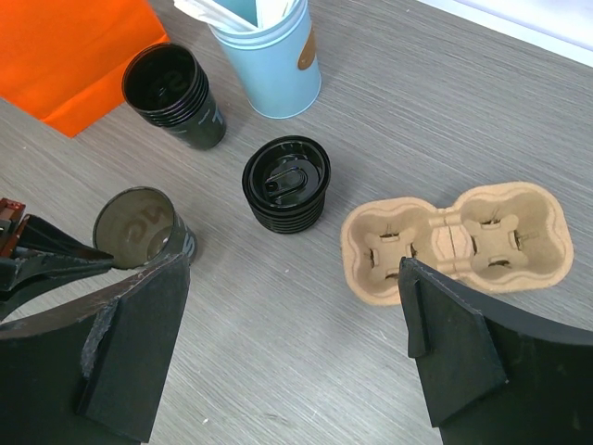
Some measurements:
Which of these two is further from the camera: the brown two-cup carrier at (454, 241), pixel (348, 319)? Use a full sentence.
Between pixel (348, 319) and the brown two-cup carrier at (454, 241), the one that lies farther from the camera is pixel (348, 319).
Which of these two is further from the camera: pixel (413, 270), pixel (241, 285)? Use a full sentence.
Between pixel (241, 285) and pixel (413, 270), the one that lies farther from the camera is pixel (241, 285).
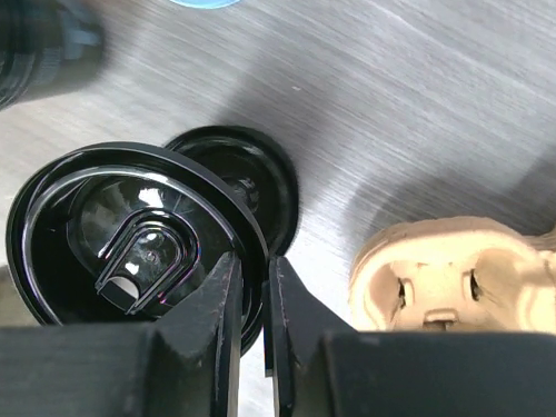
Which of these two is further from the camera: pixel (360, 244), the cardboard cup carrier at (486, 279)? Use a full sentence.
Between the cardboard cup carrier at (486, 279) and pixel (360, 244), the one that lies farther from the camera is pixel (360, 244).
Which of these two is further from the camera: pixel (416, 181), pixel (66, 296)? Use a full sentence.
Between pixel (66, 296) and pixel (416, 181), the one that lies farther from the camera is pixel (416, 181).
